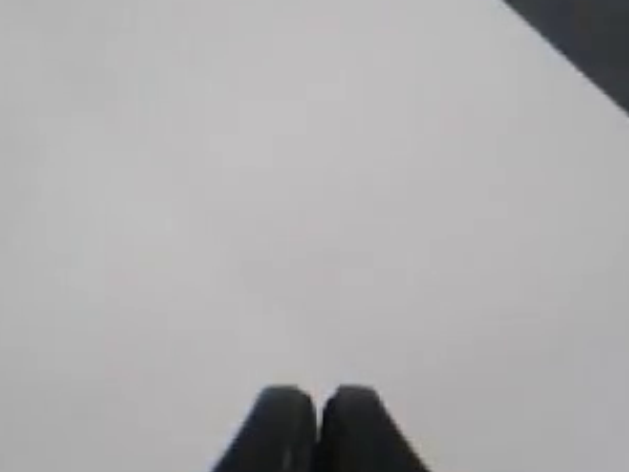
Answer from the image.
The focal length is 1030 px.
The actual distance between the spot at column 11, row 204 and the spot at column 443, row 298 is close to 21.6 centimeters.
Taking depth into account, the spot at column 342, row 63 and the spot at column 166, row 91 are 9.6 centimeters apart.
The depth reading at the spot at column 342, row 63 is 55.8 centimeters.
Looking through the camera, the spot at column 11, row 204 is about 50.8 centimeters away.
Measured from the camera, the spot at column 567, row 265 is 50.6 centimeters away.
